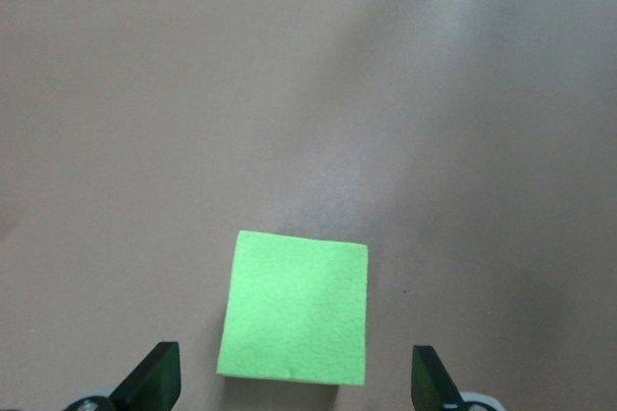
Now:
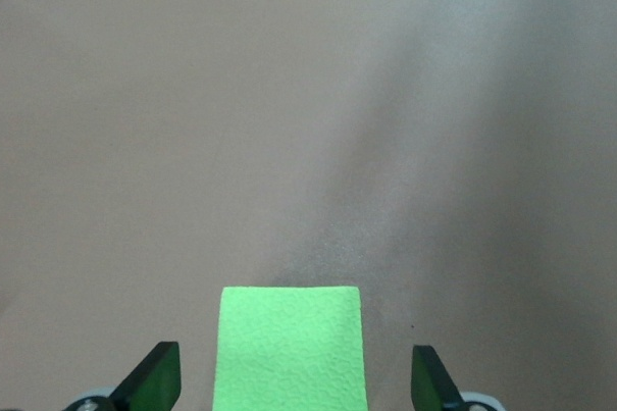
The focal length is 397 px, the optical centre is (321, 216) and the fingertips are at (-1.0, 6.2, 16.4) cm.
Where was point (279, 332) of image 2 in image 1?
[290, 278]
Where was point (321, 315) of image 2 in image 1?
[330, 267]
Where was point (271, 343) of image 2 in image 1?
[282, 286]
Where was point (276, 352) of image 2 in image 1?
[286, 295]
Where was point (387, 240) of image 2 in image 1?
[389, 208]
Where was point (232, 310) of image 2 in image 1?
[246, 252]
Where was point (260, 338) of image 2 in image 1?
[271, 280]
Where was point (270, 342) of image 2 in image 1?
[281, 285]
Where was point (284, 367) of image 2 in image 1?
[291, 310]
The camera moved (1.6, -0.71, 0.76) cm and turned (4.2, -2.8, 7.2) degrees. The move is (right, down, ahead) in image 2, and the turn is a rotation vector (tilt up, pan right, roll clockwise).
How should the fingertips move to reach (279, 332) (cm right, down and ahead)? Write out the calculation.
In image 1: (290, 278)
Lens distortion: small
With the camera's turn undone = (290, 278) rotated by (-4.2, 2.8, -7.2) degrees = (319, 310)
Disparity in x = 319 - 279 = 40 px
Pixels from centre = 319 - 321 = -2 px
Depth = (focal length · move right - pixels from centre · move ahead) / disparity = (397 · 1.6 - (-2) · 0.76) / 40 = (635.2 - (-1.52)) / 40 = 636.72 / 40 = 15.9 cm
Right of the camera = (x - centre x) · depth / focal length = (279 - 321) · 15.9 / 397 = -1.7 cm
Down from the camera = (y - centre y) · depth / focal length = (332 - 216) · 15.9 / 397 = 4.6 cm
Offset = (right, down, depth) - fingertips = (-1.7, 4.6, 15.9) - (-1.0, 6.2, 16.4) = (-0.7, -1.6, -0.5) cm
Would closing now pinch that exact spot? maybe
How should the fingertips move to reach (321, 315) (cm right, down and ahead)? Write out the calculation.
In image 1: (330, 267)
Lens distortion: small
With the camera's turn undone = (330, 267) rotated by (-4.2, 2.8, -7.2) degrees = (358, 294)
Disparity in x = 358 - 321 = 37 px
Pixels from centre = 358 - 321 = 37 px
Depth = (focal length · move right - pixels from centre · move ahead) / disparity = (397 · 1.6 - 37 · 0.76) / 37 = (635.2 - 28.12) / 37 = 607.08 / 37 = 16.4 cm
Right of the camera = (x - centre x) · depth / focal length = (321 - 321) · 16.4 / 397 = 0.0 cm
Down from the camera = (y - centre y) · depth / focal length = (315 - 216) · 16.4 / 397 = 4.1 cm
Offset = (right, down, depth) - fingertips = (0.0, 4.1, 16.4) - (-1.0, 6.2, 16.4) = (1.0, -2.1, 0.0) cm
Would closing now pinch that exact spot? no
